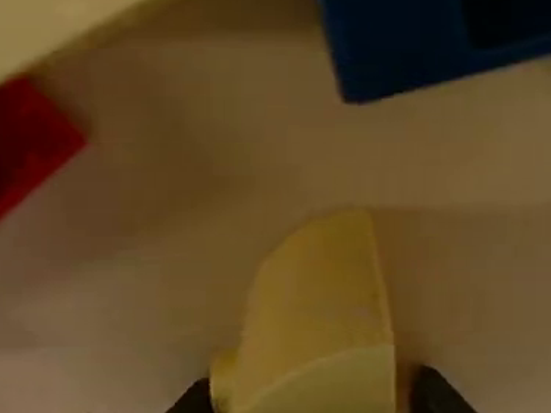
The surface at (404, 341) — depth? Approx. 9.0 centimeters.
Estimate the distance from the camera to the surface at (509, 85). Approx. 7.3 centimeters.
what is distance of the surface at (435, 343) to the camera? Approx. 9.0 centimeters.
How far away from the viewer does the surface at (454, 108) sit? Approx. 7.5 centimeters.
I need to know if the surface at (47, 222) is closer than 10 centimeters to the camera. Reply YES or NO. YES.
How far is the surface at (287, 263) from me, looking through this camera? Approx. 7.9 centimeters.
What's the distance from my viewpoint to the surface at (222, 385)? Approx. 8.4 centimeters.
